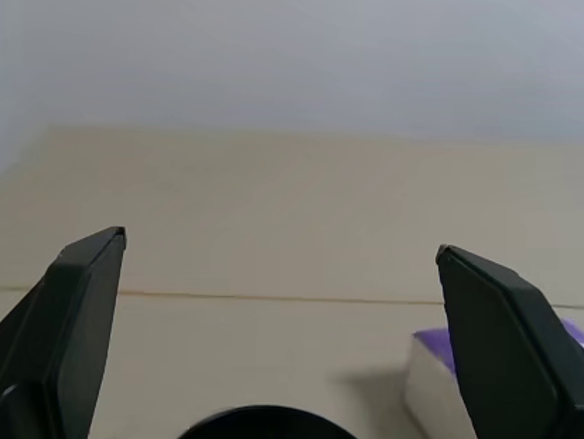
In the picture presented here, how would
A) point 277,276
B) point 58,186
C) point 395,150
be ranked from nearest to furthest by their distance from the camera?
point 277,276
point 58,186
point 395,150

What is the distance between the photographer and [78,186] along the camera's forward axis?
0.773m

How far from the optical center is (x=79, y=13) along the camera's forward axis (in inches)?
36.53

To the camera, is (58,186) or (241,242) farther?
(58,186)

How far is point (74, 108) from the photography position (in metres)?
0.986

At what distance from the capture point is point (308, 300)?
0.530 metres

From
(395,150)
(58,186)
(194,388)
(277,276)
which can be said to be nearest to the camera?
(194,388)

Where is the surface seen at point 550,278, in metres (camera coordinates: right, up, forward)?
(0.261, -0.060, 0.591)

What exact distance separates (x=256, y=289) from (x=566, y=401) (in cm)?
46.9

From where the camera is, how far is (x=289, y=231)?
2.183 feet

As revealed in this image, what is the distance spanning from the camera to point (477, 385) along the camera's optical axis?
10.7cm

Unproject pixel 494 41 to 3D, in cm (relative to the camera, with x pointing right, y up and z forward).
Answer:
(35.9, 31.8, 103.8)

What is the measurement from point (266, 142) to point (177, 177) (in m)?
0.231

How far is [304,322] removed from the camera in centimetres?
49.8

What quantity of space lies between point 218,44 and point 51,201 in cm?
43.1

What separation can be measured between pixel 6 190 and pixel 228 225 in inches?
13.15

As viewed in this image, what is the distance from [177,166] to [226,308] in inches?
15.96

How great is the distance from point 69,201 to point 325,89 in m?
0.519

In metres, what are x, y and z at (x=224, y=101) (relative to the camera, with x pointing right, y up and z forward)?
(-0.125, 0.216, 1.015)

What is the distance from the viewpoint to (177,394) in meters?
0.406

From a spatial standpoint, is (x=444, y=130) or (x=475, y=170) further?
(x=444, y=130)

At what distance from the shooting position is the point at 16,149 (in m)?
1.001

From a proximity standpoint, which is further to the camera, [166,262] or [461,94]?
[461,94]
